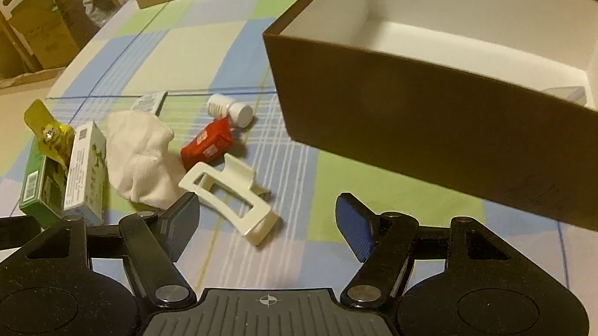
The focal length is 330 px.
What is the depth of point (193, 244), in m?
0.26
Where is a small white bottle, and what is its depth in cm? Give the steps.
Location: (221, 107)
Endpoints: (207, 101), (252, 119)
Apparent size = sqrt((252 - 207)^2 + (119 - 101)^2) = 48 px
Real size ≈ 5.3 cm
Distance from the camera = focal length * real size / apparent size = 330 * 5.3 / 48 = 36.4 cm
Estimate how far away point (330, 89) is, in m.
0.24
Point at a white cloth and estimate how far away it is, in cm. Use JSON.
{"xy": [145, 172], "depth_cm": 27.0}
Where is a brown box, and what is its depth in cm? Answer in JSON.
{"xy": [415, 61], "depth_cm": 18.3}
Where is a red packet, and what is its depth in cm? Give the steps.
Location: (214, 141)
Endpoints: (199, 132), (216, 158)
Apparent size = sqrt((216 - 199)^2 + (158 - 132)^2) = 31 px
Real size ≈ 3.0 cm
Distance from the camera = focal length * real size / apparent size = 330 * 3.0 / 31 = 31.9 cm
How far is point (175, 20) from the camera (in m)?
0.58
